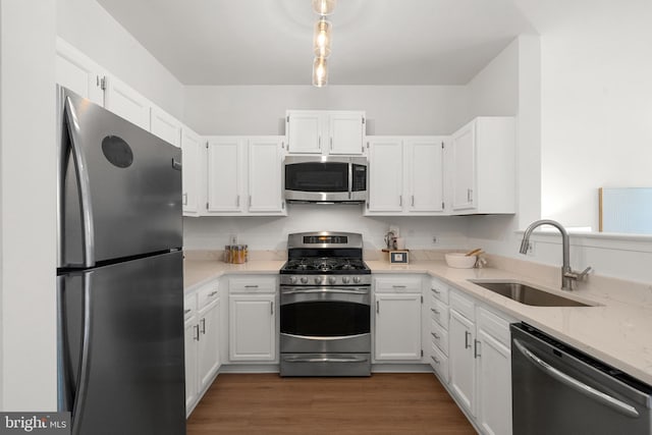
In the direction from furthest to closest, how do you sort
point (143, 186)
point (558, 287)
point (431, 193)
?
point (431, 193) > point (558, 287) > point (143, 186)

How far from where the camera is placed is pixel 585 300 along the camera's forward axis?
177cm

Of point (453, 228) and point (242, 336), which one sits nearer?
point (242, 336)

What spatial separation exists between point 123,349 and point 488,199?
2.62 m

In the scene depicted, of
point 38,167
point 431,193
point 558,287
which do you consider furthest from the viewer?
point 431,193

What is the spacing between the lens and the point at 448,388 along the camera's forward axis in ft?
8.32

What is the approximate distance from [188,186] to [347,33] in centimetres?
177

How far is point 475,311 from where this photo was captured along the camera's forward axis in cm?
203

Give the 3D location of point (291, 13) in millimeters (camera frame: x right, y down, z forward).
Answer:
(-232, -1384, 2283)

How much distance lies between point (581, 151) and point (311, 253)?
8.42 feet

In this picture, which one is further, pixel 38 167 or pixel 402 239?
pixel 402 239

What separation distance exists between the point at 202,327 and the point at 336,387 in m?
1.17

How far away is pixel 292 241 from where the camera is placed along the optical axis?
11.5 feet

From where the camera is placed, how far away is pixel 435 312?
9.12 feet

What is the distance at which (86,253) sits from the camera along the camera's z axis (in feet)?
2.76

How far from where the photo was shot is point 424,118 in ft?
11.8

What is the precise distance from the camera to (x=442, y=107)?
11.8 ft

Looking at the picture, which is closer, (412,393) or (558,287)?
(558,287)

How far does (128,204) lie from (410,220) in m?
2.98

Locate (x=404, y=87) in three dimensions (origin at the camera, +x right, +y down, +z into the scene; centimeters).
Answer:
(84, -139, 359)

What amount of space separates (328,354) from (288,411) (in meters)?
0.60

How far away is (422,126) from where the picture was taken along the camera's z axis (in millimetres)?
3611

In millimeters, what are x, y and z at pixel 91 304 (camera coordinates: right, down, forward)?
(-599, 221, 857)
